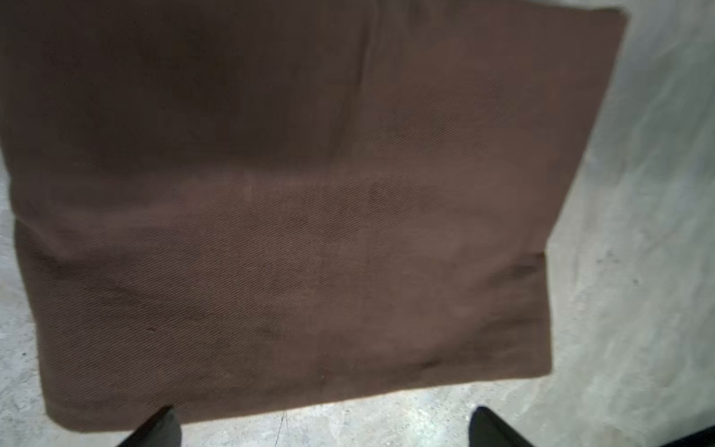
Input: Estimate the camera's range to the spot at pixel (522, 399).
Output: 30.7cm.
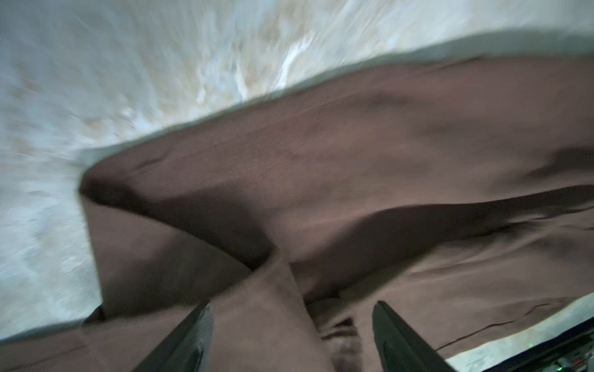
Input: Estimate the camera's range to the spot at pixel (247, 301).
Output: 13.9cm.
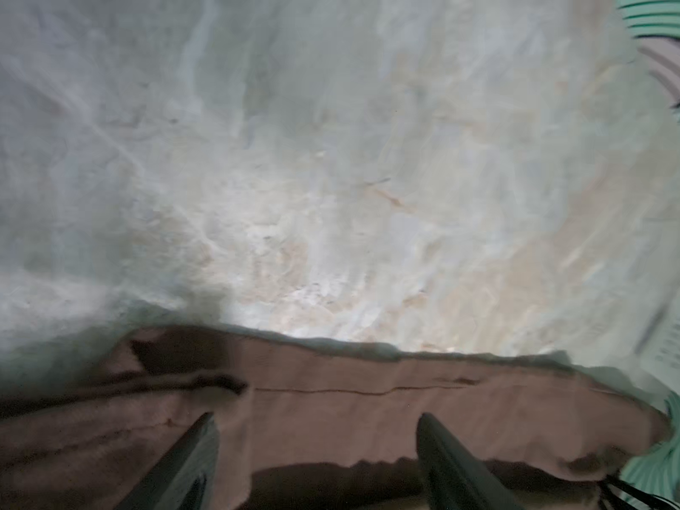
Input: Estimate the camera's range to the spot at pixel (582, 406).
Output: 34.9cm.
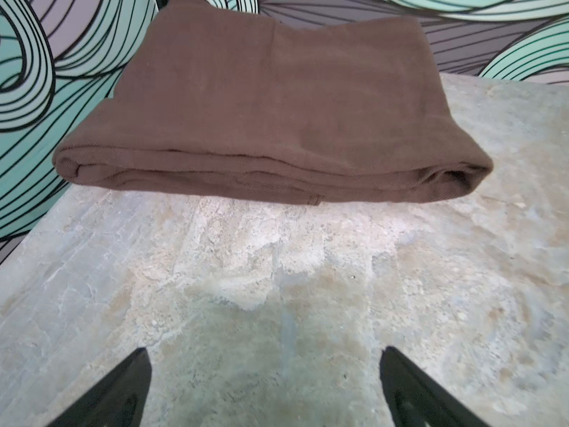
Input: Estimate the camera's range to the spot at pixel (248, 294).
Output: 16.1cm.
